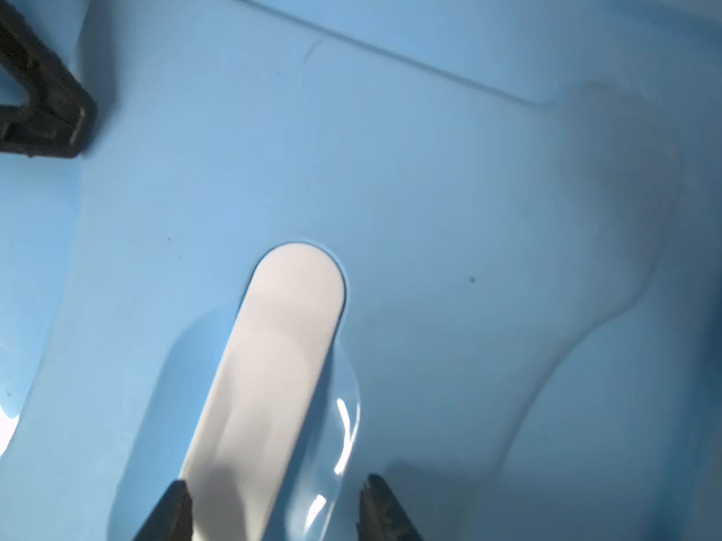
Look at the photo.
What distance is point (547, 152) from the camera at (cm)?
12.1cm

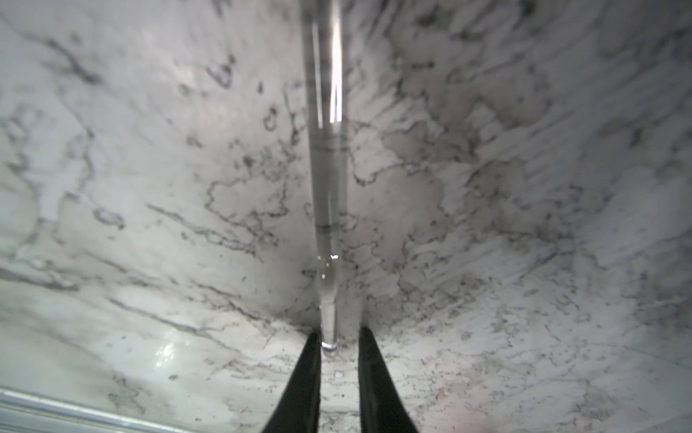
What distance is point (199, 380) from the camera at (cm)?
10.7cm

